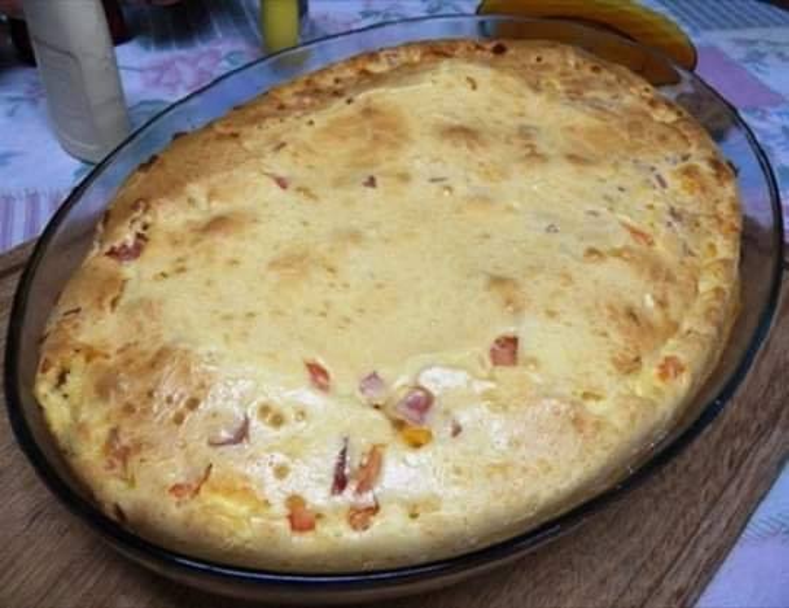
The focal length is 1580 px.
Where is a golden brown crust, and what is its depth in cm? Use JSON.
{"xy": [393, 309], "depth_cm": 54.3}
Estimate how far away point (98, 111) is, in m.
0.738
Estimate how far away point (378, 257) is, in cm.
56.2
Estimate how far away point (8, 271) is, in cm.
65.6
